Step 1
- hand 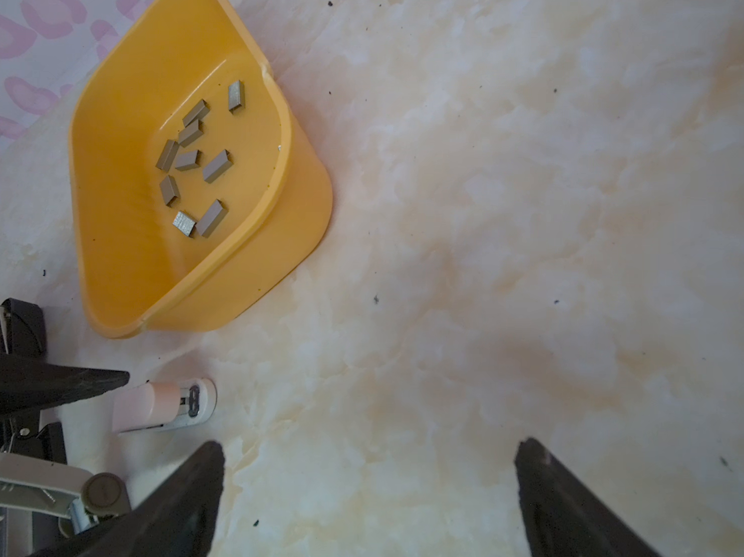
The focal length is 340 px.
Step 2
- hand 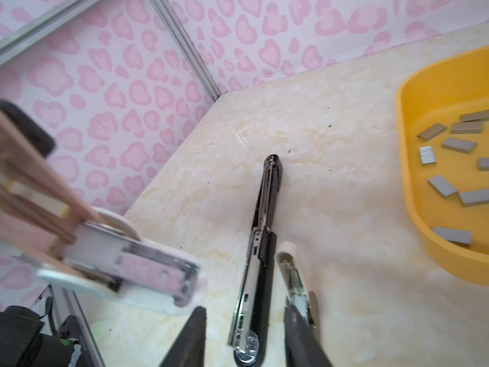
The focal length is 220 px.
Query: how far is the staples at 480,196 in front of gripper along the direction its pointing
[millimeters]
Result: 121
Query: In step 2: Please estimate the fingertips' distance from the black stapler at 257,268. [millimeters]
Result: 182
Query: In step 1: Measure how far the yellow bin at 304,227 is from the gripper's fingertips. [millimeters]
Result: 125
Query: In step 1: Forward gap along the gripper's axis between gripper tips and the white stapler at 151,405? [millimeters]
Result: 75
